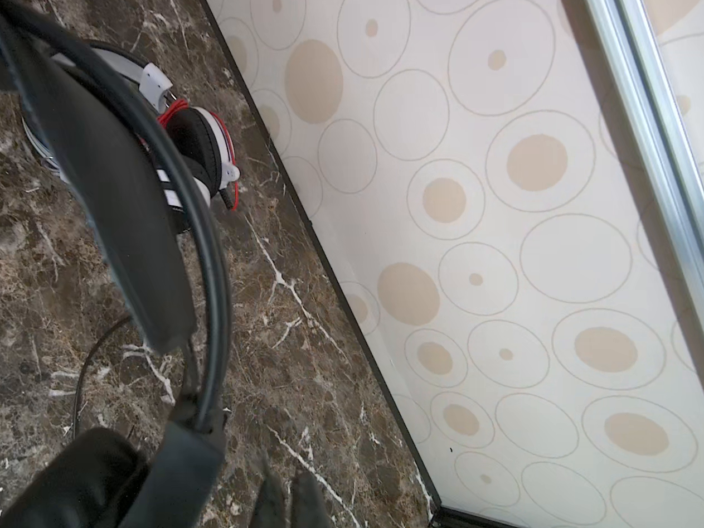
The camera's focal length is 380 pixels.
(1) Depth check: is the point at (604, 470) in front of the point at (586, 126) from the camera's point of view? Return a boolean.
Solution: false
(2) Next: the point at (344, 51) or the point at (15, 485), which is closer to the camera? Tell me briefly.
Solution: The point at (15, 485), by the look of it.
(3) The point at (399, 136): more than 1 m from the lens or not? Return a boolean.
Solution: false
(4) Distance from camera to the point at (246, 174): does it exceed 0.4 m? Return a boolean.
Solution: true
